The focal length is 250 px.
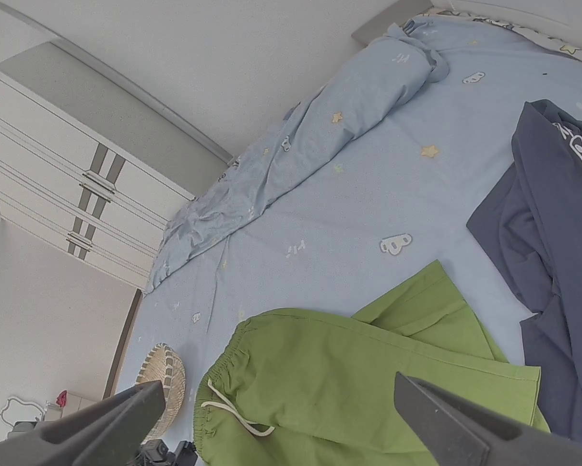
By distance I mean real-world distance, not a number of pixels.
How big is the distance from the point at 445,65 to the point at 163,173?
4.549 feet

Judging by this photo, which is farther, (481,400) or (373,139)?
(373,139)

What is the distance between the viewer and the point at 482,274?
0.261 meters

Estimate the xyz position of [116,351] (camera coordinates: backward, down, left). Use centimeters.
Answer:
(-251.5, 148.1, 225.0)

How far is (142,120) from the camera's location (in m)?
1.369

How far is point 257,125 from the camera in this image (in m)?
1.634

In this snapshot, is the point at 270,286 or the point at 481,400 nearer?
the point at 481,400

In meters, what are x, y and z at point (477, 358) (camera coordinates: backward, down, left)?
(-0.205, 0.124, -0.198)

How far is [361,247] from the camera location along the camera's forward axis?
41.9 cm

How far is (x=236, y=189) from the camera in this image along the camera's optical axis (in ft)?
2.788

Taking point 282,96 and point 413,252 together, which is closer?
point 413,252

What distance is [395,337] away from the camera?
0.933 feet

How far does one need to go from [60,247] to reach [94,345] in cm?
141.2

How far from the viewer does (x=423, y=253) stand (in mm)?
332

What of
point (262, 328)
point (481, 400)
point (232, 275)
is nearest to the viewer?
point (481, 400)

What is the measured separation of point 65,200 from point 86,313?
1.799m

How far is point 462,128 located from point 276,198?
1.614ft

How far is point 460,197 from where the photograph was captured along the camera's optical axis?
334 millimetres

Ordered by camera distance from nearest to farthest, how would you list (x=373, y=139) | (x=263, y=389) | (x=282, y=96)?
(x=263, y=389) → (x=373, y=139) → (x=282, y=96)

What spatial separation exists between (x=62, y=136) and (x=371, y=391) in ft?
5.842

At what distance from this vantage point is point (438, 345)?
0.247m

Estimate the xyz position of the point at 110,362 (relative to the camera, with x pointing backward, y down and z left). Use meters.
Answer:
(-2.412, 1.608, 2.297)

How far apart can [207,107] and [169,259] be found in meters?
1.071
